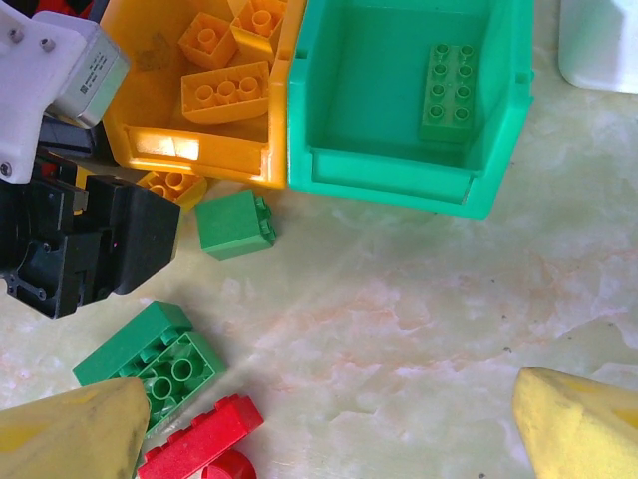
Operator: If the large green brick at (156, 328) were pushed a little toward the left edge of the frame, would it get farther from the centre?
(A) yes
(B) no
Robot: (A) yes
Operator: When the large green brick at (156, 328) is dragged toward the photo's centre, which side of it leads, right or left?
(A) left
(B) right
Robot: (B) right
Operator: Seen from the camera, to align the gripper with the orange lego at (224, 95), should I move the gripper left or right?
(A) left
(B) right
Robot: (A) left
